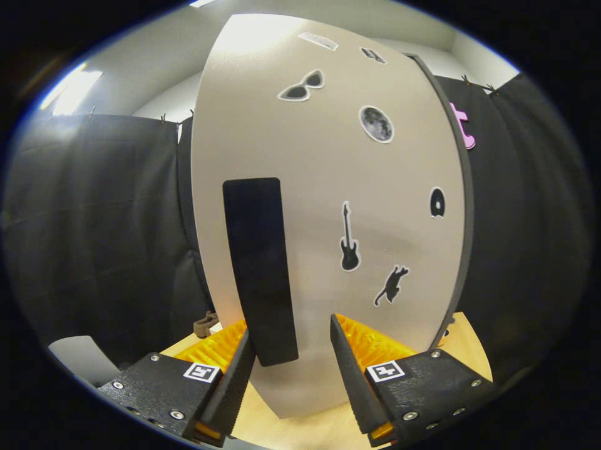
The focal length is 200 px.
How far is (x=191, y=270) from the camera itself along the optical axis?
3.575 ft

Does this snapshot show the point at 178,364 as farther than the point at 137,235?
No

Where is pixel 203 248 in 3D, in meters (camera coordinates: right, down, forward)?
(-0.061, 0.017, 0.119)

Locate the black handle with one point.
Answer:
(259, 269)

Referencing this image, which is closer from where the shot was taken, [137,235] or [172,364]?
[172,364]

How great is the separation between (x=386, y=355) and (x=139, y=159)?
1.385m

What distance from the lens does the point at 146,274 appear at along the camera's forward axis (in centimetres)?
86.4

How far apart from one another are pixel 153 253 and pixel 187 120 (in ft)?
3.357

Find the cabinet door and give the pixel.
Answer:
[327, 187]

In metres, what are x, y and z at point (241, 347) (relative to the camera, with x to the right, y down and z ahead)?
(-0.034, 0.081, 0.095)

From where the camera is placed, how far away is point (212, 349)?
0.085 meters

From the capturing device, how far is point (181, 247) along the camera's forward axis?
106.8cm

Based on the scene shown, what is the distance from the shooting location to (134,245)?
835 mm

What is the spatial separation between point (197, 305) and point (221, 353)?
4.095 ft

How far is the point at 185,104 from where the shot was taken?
105.8 centimetres

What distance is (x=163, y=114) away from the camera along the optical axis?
1058 mm

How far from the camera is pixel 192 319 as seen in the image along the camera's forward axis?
101.9 centimetres

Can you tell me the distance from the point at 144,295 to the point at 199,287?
1.195 feet

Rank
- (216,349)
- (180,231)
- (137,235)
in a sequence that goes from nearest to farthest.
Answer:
(216,349), (137,235), (180,231)
